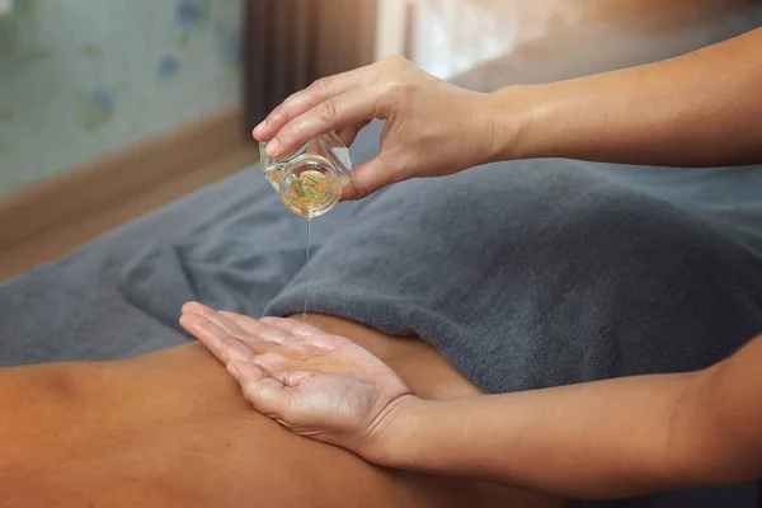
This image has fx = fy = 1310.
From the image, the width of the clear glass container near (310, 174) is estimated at 6 centimetres.
